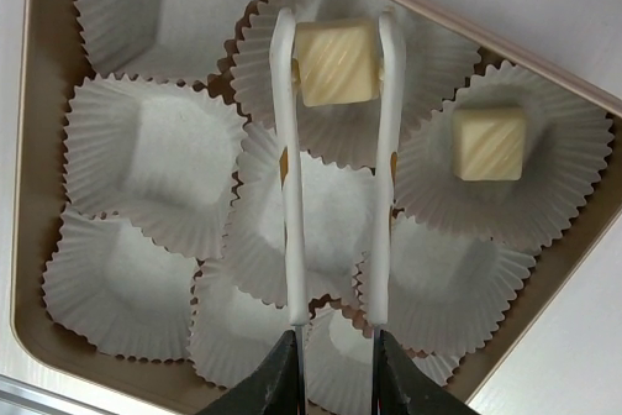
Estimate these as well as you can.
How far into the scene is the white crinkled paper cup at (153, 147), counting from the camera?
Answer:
20.8 cm.
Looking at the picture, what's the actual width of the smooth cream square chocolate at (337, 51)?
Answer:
2.4 cm.
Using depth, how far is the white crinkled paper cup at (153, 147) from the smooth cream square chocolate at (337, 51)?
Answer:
10.5 cm.
